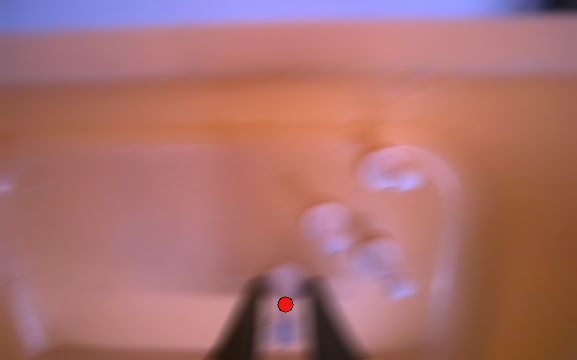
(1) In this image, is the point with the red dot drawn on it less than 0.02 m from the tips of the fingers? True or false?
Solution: True.
